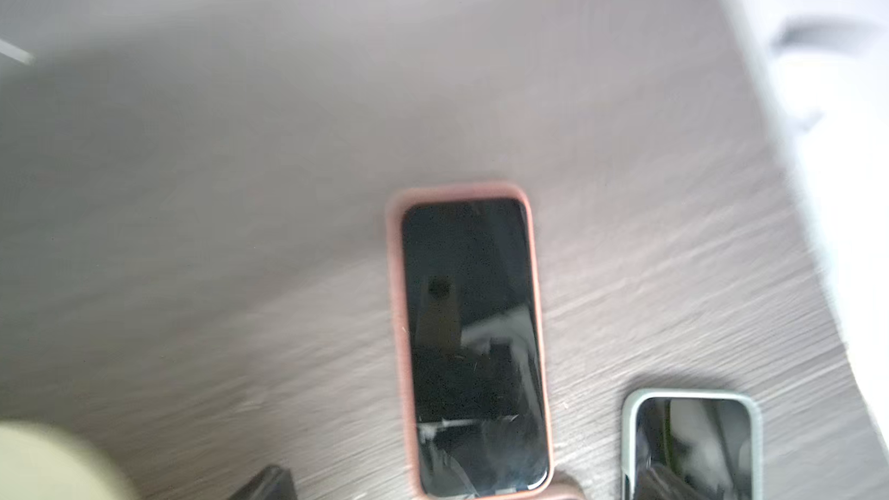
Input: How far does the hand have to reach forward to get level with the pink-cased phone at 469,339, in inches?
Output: 3.7
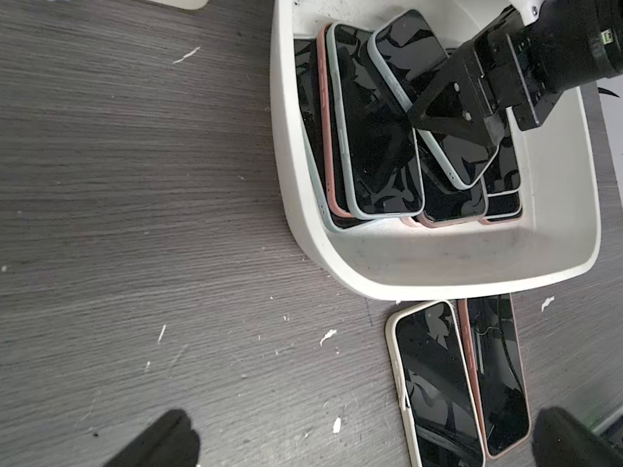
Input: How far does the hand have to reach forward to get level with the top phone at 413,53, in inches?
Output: 10.8
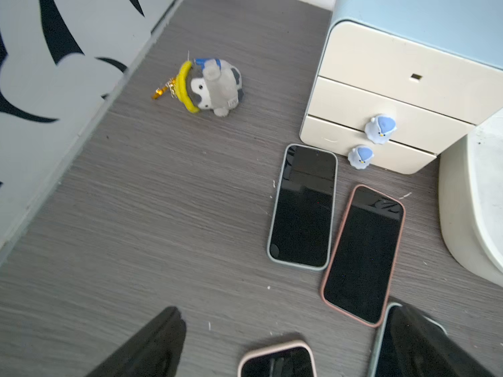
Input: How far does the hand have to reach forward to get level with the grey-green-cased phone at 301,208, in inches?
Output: 7.2
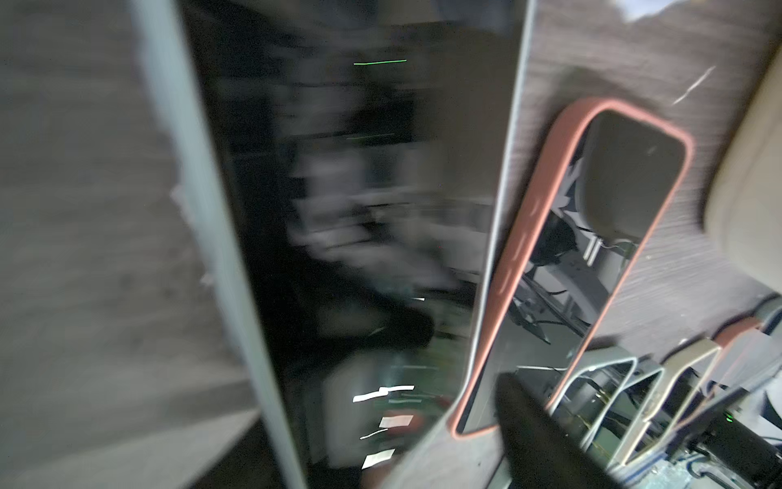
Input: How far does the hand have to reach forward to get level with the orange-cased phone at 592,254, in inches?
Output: 1.8
